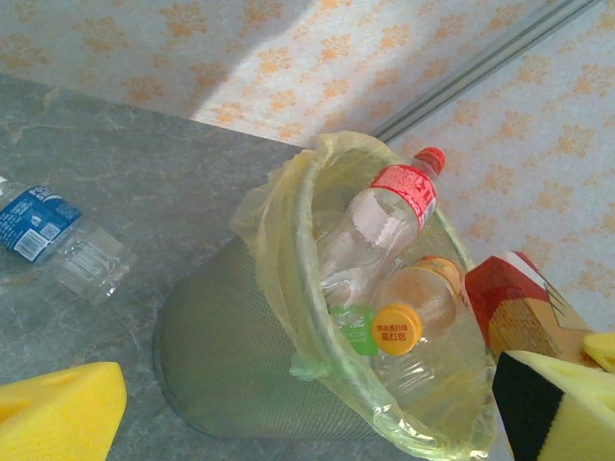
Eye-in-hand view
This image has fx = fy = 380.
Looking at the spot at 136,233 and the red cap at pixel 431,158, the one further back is the spot at 136,233.
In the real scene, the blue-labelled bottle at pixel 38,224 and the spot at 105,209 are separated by 4.5 inches, point to point.
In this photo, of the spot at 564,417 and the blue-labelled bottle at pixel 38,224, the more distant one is the blue-labelled bottle at pixel 38,224.
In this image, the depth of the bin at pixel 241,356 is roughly 11.8 inches.
